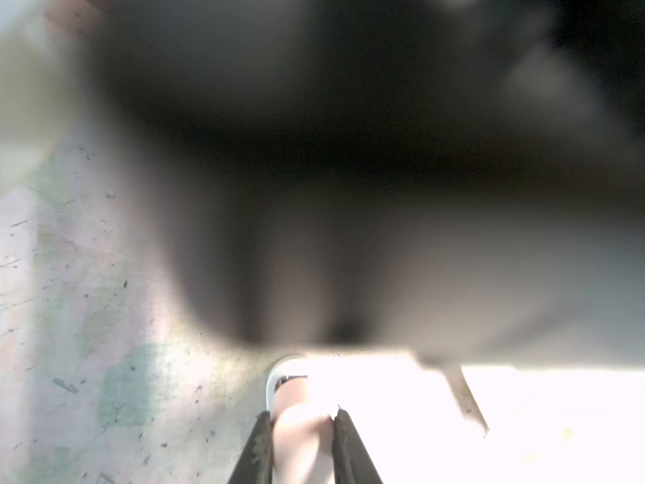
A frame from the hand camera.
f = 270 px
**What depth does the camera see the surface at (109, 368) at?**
0.115 m

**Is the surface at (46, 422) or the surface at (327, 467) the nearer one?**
The surface at (327, 467)

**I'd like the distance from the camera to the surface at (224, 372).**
0.122 m

